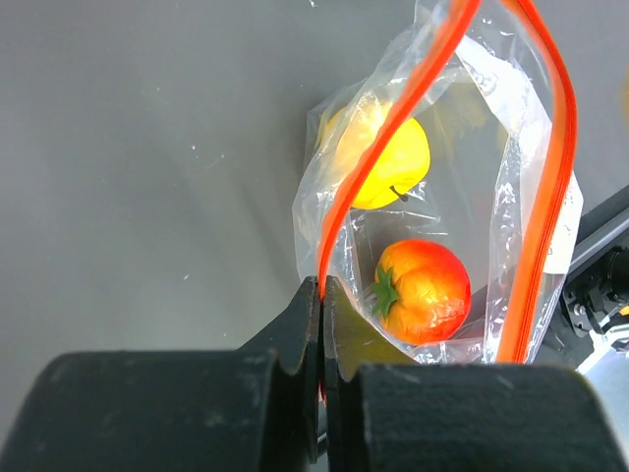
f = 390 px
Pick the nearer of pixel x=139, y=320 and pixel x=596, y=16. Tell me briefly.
Out of pixel x=139, y=320 and pixel x=596, y=16, closest to the camera is pixel x=139, y=320.

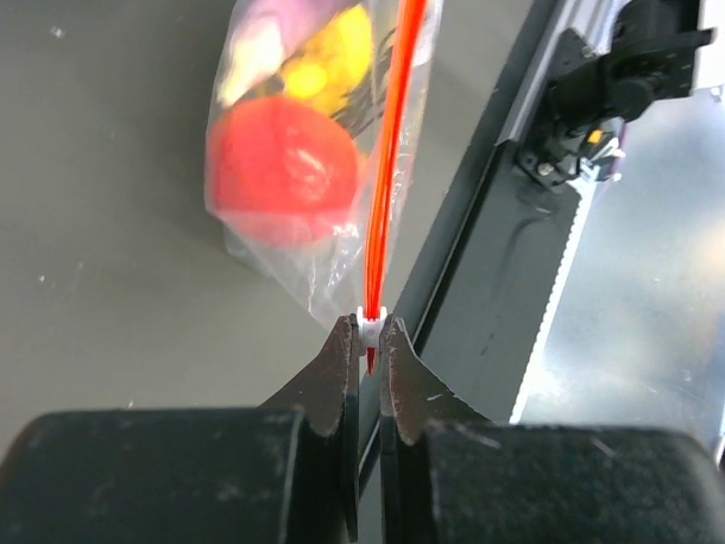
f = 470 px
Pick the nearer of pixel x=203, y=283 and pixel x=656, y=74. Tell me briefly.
Out of pixel x=203, y=283 and pixel x=656, y=74, closest to the camera is pixel x=203, y=283.

